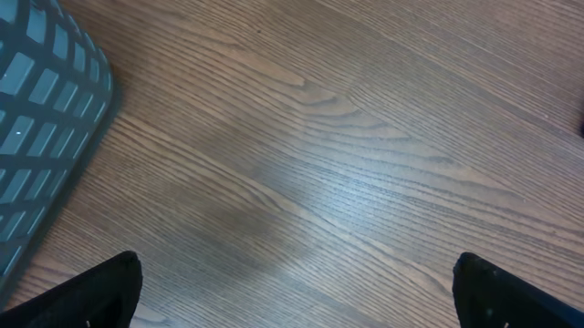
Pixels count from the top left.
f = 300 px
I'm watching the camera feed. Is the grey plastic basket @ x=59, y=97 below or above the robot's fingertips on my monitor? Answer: above
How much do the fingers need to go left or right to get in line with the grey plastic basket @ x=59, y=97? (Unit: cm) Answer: 16.2 cm to the left
